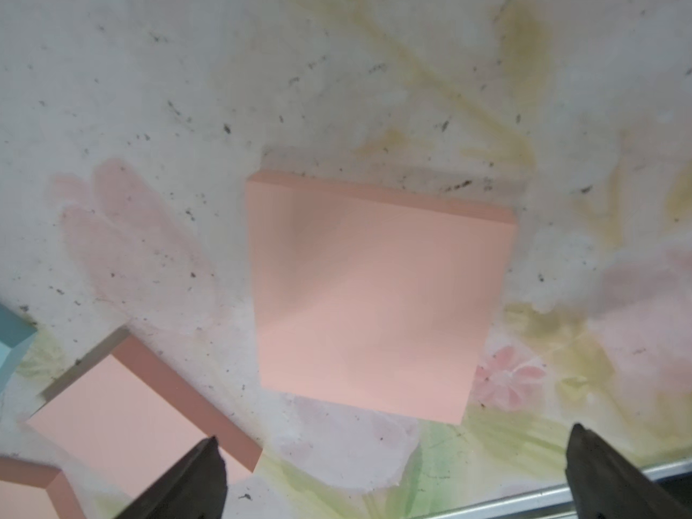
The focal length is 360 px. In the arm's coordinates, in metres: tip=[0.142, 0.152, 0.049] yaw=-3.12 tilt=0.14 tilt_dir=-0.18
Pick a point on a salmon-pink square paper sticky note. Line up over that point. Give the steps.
Salmon-pink square paper sticky note: pixel (374, 297)
Going straight down, the gripper lands at: (408, 368)
Error right in the picture ≈ -0.011 m
Error up in the picture ≈ 0.026 m
Picture right, in the arm's axes = (cos(yaw), sin(yaw)) = (cos(-3.12), sin(-3.12)) = (-1.000, -0.022)
Picture up, in the arm's axes = (-sin(yaw), cos(yaw)) = (0.022, -1.000)
Move = error right · picture right + error up · picture up = -0.011 · (-1.000, -0.022) + 0.026 · (0.022, -1.000) = (0.012, -0.026) m
Goal = tip + move = (0.142, 0.152) + (0.012, -0.026) = (0.154, 0.126) m
Length of the move = √(0.012² + (-0.026)²) = 0.029 m
Lined up to begin with (within 0.02 m)? 0.029 ≥ 0.02, so no
